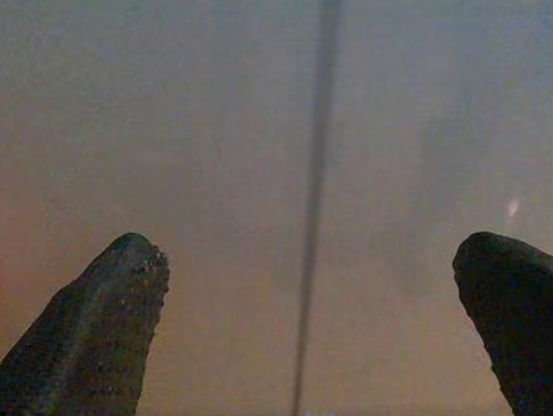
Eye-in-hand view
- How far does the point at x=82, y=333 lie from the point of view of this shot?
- 0.066 meters
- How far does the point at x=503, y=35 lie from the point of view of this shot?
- 0.250 meters
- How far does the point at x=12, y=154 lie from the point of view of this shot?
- 0.298 meters
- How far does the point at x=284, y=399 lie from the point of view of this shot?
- 0.564 meters
